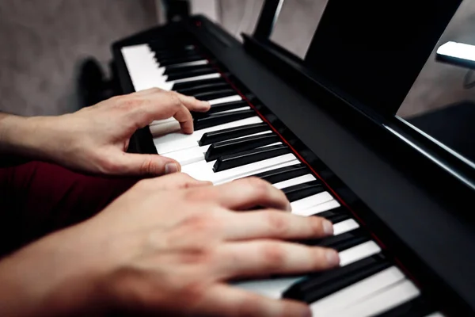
In camera coordinates, the black piano key @ (336, 279) has a depth of 32.9 cm.
In this image, the depth of the piano key @ (287, 282) is roughly 32.2 cm.
From where the picture was taken, the point at (274, 217) is about 32.9 cm away.
The point at (207, 204) has a depth from the camera of 33.7 cm.
